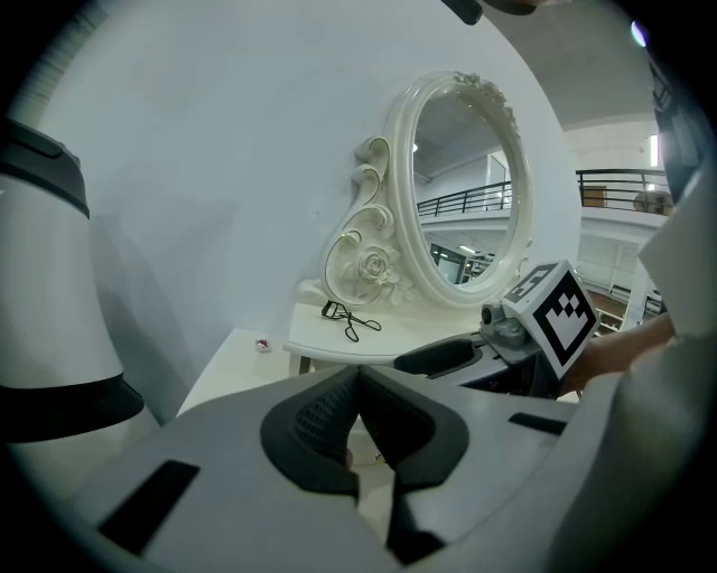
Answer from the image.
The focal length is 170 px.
Prompt: the depth at the black eyelash curler (cm)? Just the number.
Response: 26.6

Prompt: From the camera, how far is the point at (433, 363) (cm)? Just the number.
Response: 18.7

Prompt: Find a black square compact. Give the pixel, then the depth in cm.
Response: Can't see any black square compact.

Prompt: What's the distance from my viewpoint to the point at (361, 346) (cm)? Just the number.
Response: 21.4

